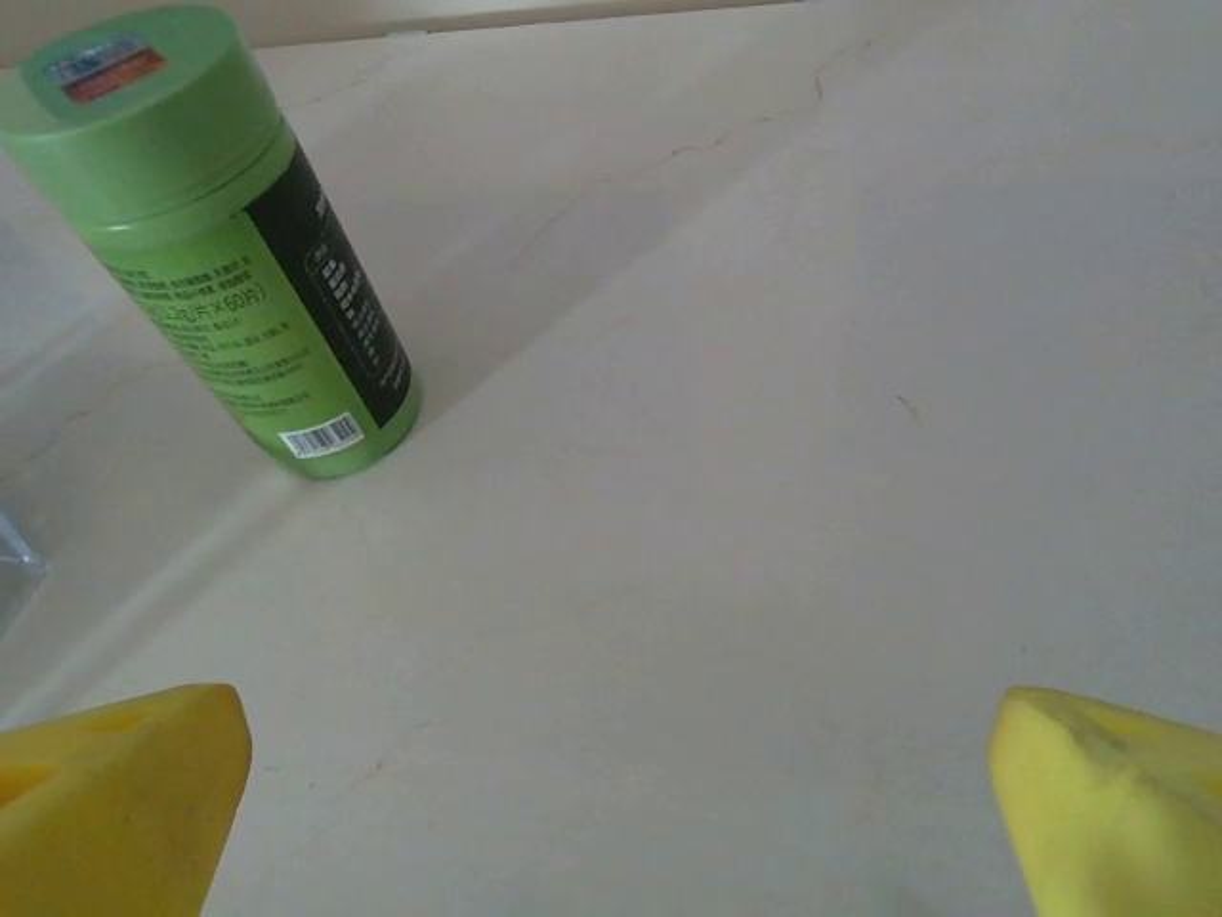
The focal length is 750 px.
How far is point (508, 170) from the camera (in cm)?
29.3
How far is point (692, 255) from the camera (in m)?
0.246
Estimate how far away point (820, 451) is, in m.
0.192
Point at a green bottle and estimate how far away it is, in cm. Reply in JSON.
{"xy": [146, 123], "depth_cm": 13.1}
